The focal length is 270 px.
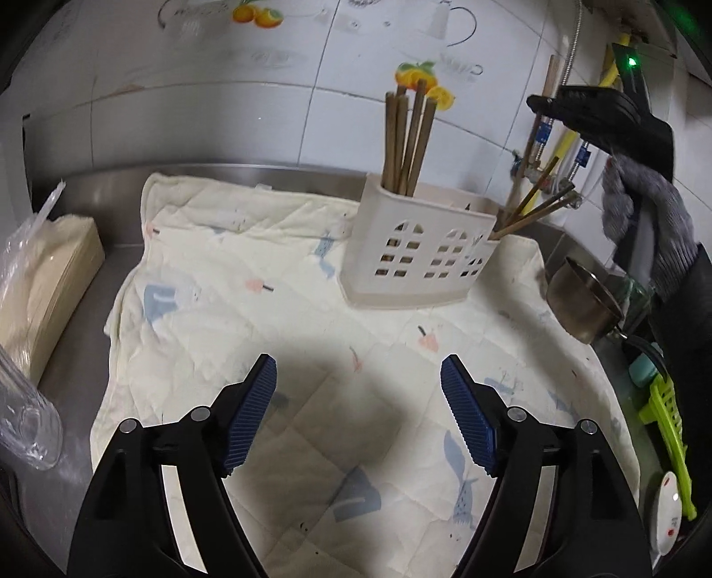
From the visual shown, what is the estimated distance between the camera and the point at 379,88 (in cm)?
29.3

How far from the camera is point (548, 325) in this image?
1.308 ft

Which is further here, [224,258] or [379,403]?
[224,258]

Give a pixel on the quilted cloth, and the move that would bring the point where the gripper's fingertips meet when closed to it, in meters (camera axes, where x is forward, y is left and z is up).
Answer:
(266, 312), offset (0.146, 0.097, 0.009)

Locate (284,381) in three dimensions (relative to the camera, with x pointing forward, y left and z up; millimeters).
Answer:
(226, 65, -82)

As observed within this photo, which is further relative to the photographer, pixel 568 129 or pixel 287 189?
pixel 568 129

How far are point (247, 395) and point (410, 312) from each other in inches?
10.84

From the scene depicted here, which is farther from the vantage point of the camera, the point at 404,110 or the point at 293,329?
the point at 293,329

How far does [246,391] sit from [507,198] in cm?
55.0

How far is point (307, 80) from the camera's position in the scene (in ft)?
0.87

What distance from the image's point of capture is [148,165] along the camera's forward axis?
0.25 m

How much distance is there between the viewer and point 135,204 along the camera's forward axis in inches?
10.62

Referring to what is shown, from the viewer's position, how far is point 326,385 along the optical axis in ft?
0.77

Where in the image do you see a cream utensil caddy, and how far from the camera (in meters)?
(414, 253), 0.287 meters

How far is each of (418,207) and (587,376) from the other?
39.8 centimetres

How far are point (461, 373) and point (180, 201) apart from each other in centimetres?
34.7

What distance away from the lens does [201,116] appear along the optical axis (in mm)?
256

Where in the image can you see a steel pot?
(578, 303)

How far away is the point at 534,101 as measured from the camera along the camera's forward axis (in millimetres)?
205

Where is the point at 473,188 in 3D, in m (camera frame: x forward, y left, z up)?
(0.437, -0.204, 0.176)
